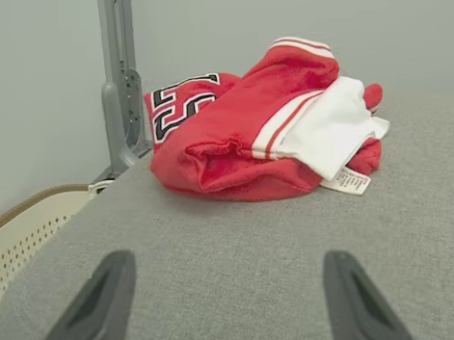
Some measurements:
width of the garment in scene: 0.196m
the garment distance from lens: 0.357m
